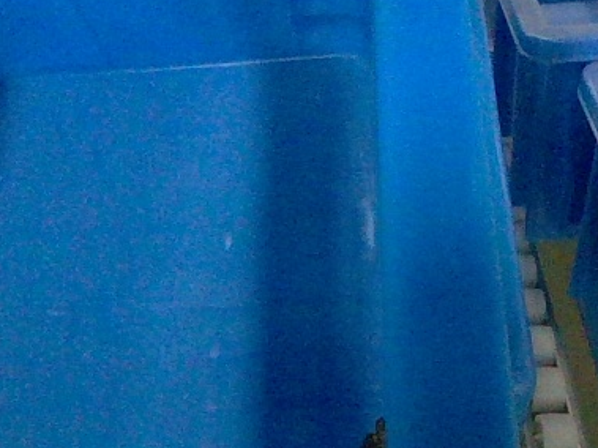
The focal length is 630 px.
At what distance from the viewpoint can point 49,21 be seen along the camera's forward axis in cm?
30.9

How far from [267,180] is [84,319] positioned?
3.83 inches

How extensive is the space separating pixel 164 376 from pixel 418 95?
0.19 metres

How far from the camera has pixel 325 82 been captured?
0.31 metres

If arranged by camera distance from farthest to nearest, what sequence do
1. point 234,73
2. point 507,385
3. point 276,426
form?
point 234,73
point 276,426
point 507,385

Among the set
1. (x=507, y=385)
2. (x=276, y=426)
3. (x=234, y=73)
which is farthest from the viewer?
(x=234, y=73)

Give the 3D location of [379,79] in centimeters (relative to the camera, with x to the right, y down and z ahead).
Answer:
(1.2, -2.1, 9.4)

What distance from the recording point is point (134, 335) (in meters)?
0.26

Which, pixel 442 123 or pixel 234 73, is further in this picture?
pixel 234 73

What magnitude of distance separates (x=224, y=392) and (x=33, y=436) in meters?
0.07

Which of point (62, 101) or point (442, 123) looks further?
point (62, 101)

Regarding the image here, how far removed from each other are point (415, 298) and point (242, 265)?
0.651 ft

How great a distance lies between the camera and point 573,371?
39.3cm

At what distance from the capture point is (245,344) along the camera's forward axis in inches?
9.89

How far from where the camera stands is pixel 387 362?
0.238 ft

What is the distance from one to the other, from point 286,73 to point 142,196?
0.297ft

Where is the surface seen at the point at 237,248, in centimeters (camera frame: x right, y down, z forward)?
(-2.6, 1.1, 27.4)

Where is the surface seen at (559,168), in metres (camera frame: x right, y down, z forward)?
(0.163, -0.035, 0.388)

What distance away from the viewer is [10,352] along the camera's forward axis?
26.6 cm

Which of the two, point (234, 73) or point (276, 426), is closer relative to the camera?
point (276, 426)

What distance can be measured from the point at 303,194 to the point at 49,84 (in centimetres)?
14.6

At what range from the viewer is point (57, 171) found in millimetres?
307

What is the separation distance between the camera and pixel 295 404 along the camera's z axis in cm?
23.4
